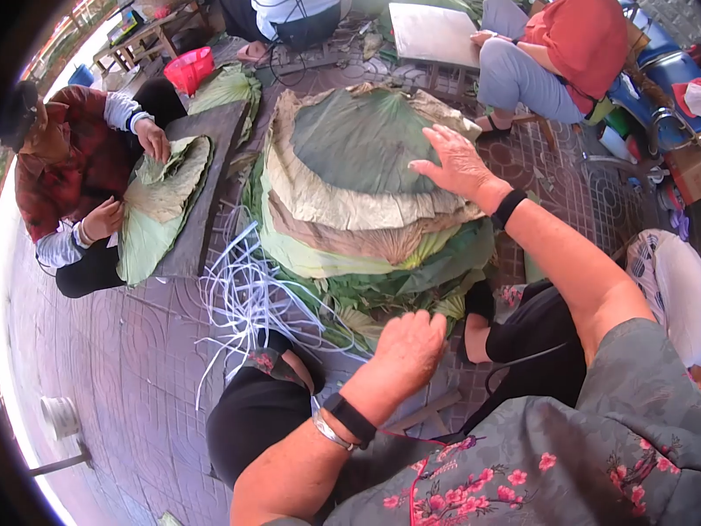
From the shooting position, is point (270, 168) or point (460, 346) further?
point (460, 346)

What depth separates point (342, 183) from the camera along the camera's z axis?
420 millimetres

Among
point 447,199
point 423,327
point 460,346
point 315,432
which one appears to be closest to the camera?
point 315,432

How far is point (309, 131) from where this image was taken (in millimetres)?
436

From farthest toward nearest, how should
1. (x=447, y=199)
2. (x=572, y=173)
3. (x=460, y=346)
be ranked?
(x=572, y=173)
(x=460, y=346)
(x=447, y=199)

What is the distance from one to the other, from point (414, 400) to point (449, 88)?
3.961 feet

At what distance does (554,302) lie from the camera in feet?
1.068

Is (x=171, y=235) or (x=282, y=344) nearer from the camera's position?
(x=171, y=235)

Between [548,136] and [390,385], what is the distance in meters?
1.199

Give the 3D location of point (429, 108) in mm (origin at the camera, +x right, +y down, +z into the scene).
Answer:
(158, -329, 483)

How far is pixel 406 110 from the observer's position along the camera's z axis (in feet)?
1.463

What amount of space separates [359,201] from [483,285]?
0.537 meters

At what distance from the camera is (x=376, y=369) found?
0.272 metres

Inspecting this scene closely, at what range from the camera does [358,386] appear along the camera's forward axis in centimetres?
26.0

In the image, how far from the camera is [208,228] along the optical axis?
1.586 ft

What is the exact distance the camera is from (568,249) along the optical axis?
236 mm

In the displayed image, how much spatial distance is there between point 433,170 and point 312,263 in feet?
0.814

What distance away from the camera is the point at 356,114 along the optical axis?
43.3 centimetres

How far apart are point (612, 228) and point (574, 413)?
124.8 cm

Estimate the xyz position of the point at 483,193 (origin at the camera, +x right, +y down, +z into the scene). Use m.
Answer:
(0.174, -0.093, 0.317)

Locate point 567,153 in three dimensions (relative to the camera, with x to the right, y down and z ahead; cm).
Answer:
(97.3, -51.7, 85.8)

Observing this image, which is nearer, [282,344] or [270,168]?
[270,168]

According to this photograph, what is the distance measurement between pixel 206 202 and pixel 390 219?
1.223ft
